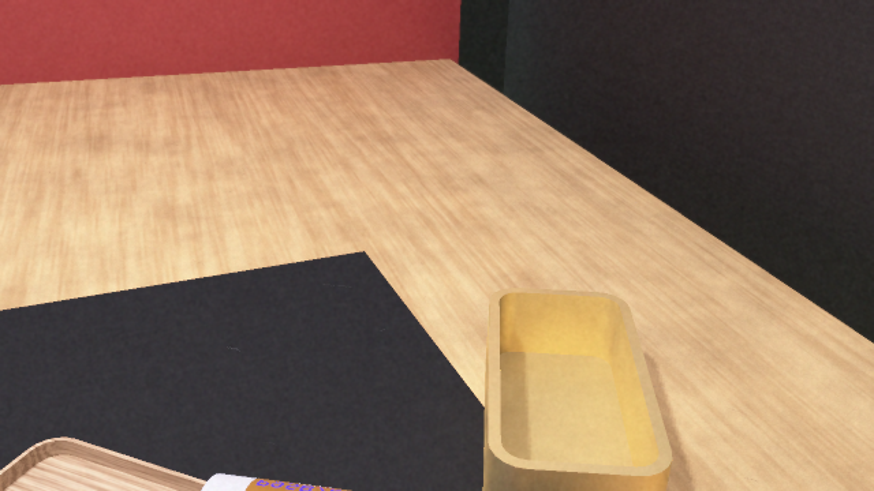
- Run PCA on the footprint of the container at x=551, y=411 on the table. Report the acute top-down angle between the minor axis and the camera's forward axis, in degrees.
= 86
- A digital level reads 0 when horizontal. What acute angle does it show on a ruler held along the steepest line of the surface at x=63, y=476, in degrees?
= 0
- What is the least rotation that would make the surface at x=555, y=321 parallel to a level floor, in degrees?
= 90
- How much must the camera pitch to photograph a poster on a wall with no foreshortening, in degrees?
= 26
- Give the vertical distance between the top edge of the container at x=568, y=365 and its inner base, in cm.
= 3.7
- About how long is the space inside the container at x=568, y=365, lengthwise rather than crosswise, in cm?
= 13.0
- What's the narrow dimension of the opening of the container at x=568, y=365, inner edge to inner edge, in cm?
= 6.1
